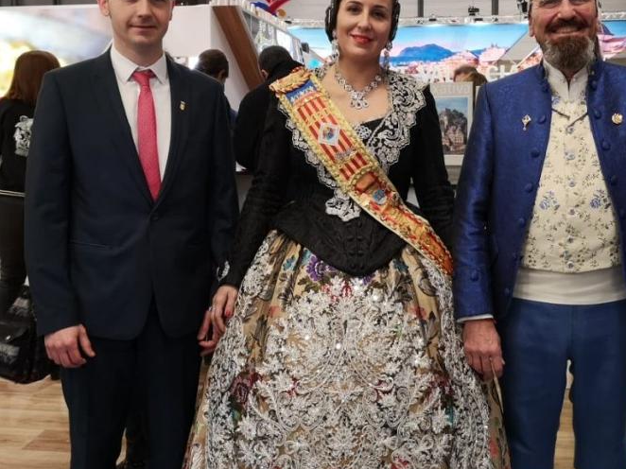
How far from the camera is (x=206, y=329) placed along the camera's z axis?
2183 mm

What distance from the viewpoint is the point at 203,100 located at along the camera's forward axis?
2.17m

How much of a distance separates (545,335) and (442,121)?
1.79 metres

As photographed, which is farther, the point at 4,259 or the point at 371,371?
the point at 4,259

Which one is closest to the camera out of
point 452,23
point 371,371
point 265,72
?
point 371,371

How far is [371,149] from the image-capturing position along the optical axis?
2003 millimetres

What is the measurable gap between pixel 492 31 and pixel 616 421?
12091 millimetres

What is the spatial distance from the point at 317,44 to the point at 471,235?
1279 centimetres

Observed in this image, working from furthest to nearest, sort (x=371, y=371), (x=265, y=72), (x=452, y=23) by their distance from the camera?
1. (x=452, y=23)
2. (x=265, y=72)
3. (x=371, y=371)

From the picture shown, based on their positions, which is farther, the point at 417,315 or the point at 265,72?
the point at 265,72

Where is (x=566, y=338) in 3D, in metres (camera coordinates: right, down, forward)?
(0.61, 0.25, 1.97)

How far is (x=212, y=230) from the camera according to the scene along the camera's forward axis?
2.21 meters

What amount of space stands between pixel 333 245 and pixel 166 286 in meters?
0.43

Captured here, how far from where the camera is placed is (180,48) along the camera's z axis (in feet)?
22.1

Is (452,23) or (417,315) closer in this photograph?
(417,315)

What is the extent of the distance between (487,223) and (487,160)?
0.15 m

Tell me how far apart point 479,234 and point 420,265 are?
0.53 ft

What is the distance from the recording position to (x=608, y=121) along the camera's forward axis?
75.2 inches

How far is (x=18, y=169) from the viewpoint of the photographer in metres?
4.00

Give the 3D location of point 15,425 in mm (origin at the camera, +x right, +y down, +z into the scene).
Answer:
(-1261, 818, 3714)

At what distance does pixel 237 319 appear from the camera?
6.66ft

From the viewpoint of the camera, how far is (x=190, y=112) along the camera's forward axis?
7.03 feet

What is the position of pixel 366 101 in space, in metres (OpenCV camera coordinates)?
(0.13, -0.32, 2.05)
